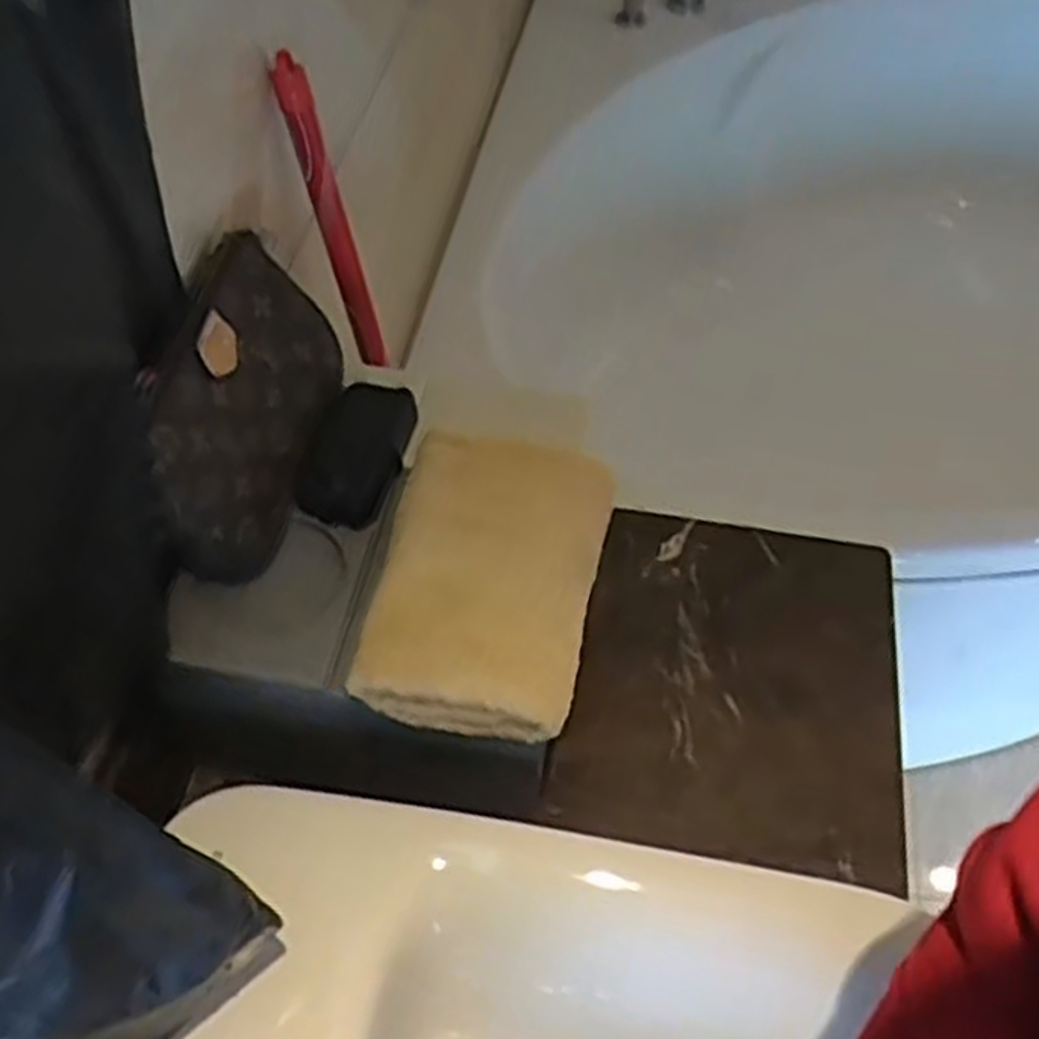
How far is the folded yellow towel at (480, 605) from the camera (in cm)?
60.2
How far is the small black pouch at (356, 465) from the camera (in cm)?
68.1
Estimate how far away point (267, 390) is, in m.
0.604
